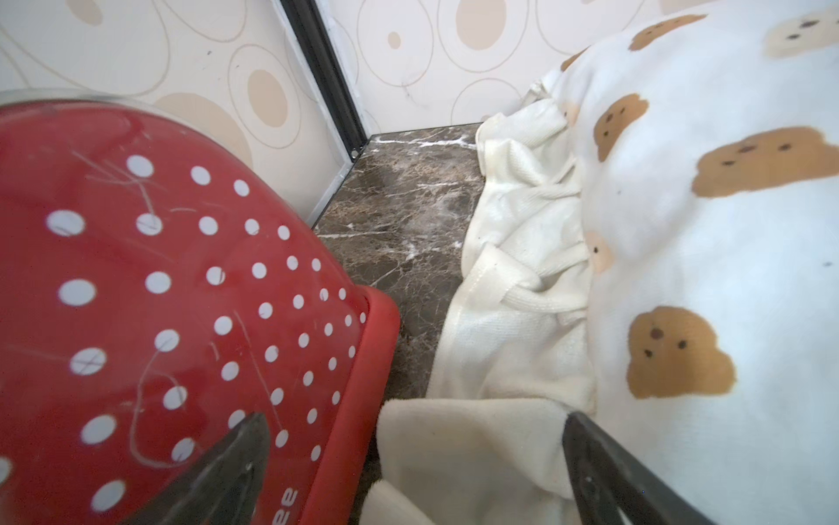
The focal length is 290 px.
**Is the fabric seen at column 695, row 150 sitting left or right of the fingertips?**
My answer: right.

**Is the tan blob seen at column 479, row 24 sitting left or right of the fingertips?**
My answer: right.

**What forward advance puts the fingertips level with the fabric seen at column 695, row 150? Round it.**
Approximately 7 centimetres.

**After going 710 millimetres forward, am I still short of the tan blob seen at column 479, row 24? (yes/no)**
No

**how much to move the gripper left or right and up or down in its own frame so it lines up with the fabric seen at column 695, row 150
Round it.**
It's 12 centimetres to the right and 7 centimetres up in the gripper's frame.

